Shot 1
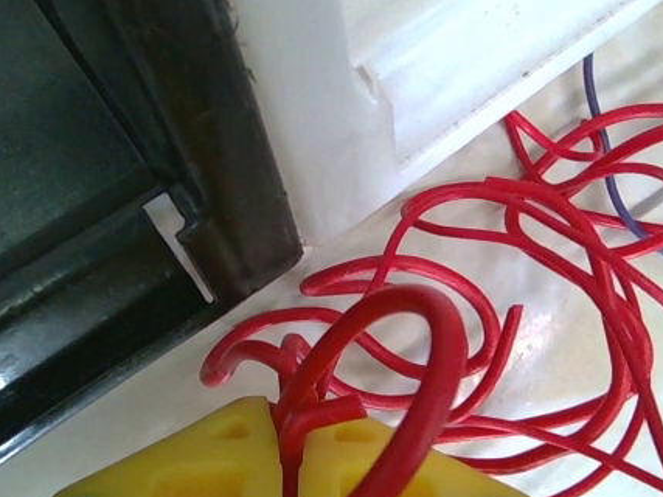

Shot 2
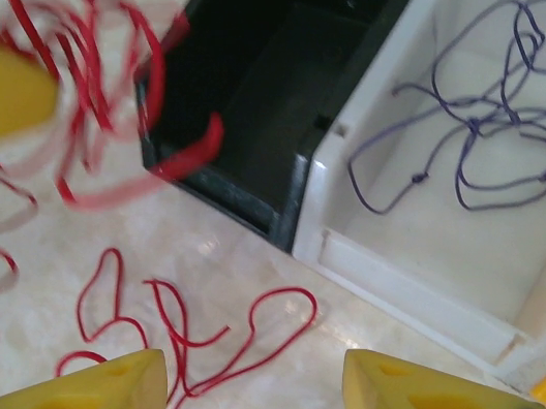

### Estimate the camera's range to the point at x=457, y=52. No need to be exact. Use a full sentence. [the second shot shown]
Seen from the camera, the point at x=457, y=52 lies at a depth of 26cm.

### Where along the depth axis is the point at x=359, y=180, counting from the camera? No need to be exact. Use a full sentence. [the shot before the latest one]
From the lens, the point at x=359, y=180 is about 8cm away.

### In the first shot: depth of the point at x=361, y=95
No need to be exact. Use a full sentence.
The point at x=361, y=95 has a depth from the camera of 7cm.

